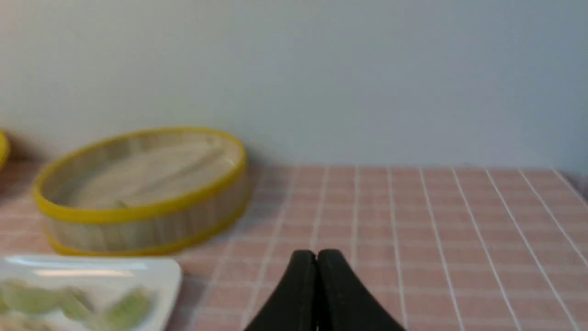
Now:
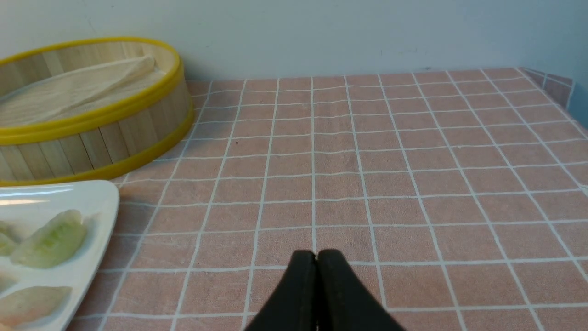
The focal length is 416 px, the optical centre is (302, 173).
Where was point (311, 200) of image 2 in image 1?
hidden
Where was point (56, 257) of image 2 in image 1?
[124, 327]
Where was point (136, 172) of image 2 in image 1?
[195, 249]
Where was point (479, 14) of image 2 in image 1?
[518, 119]
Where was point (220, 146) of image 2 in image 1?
[270, 228]
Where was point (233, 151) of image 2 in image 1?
[281, 234]
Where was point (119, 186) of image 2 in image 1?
[181, 264]
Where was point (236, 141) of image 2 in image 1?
[284, 225]
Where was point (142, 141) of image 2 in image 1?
[203, 222]
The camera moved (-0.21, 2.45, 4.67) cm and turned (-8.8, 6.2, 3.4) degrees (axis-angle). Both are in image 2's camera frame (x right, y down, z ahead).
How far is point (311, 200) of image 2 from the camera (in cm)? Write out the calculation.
Same point in image 1: hidden, so can't triangulate
Estimated depth ≈ 37.8 cm
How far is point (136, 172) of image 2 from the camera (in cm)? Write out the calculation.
Same point in image 1: (195, 249)
Lens distortion: small
Without the rotation = (195, 249) rotated by (8.8, -6.2, -3.4) degrees = (151, 193)
Disparity in y = 193 - 172 = 21 px
Pixels from centre = 193 - 173 = 20 px
Depth = (focal length · move down - pixels from centre · move ahead) / disparity = (416 · 2.45 - 20 · 4.67) / 21 = (1019.2 - 93.4) / 21 = 925.8 / 21 = 44.1 cm
